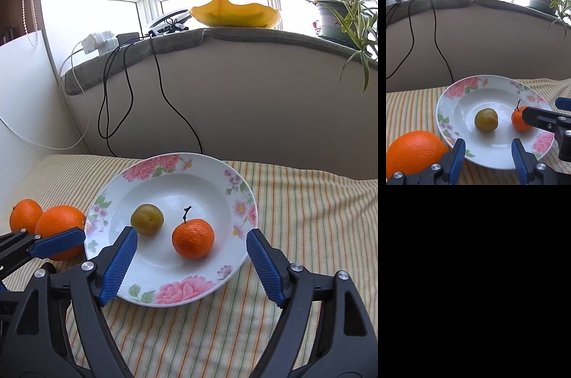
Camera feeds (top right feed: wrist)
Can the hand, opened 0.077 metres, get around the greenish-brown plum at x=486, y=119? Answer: yes
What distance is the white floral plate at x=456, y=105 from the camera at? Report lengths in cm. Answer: roughly 19.8 centimetres
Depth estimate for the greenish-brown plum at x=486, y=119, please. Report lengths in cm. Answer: roughly 17.2 centimetres
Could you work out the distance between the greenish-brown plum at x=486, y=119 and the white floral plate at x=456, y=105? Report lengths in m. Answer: roughly 0.057 metres
